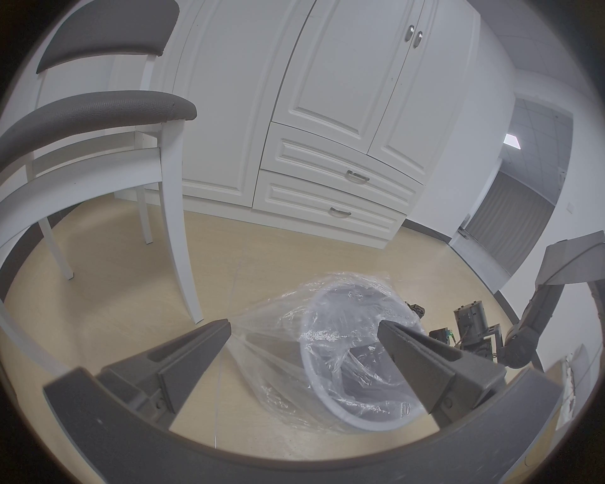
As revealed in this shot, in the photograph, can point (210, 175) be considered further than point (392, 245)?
No

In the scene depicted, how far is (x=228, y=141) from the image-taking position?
0.517 meters

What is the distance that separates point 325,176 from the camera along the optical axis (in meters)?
0.643

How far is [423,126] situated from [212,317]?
1.068m

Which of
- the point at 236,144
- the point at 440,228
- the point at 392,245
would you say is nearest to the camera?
the point at 236,144

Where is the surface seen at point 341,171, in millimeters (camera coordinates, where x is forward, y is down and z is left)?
(635, -294, -166)

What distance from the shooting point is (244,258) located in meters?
0.572

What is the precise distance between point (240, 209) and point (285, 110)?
1.480 ft

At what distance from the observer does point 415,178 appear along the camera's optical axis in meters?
0.675

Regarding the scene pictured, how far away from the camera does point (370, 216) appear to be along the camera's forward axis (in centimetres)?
79.4

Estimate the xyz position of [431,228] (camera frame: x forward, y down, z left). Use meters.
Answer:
(1.609, -0.166, -1.530)

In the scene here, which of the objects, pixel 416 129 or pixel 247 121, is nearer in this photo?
pixel 247 121

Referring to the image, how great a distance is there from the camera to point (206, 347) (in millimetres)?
67

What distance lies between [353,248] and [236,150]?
0.724 meters

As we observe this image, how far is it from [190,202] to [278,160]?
1.462 ft

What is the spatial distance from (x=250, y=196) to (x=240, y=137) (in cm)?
24.5

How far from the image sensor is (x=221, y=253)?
0.554 metres

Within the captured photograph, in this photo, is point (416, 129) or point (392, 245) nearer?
point (416, 129)

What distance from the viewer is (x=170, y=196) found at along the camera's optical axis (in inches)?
6.42

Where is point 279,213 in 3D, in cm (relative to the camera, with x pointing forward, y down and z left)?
(73.8, -13.4, 10.1)

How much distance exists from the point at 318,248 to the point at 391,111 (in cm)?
67.8

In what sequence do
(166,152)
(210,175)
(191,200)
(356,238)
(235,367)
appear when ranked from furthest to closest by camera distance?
1. (356,238)
2. (191,200)
3. (210,175)
4. (235,367)
5. (166,152)

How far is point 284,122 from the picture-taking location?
19.79 inches
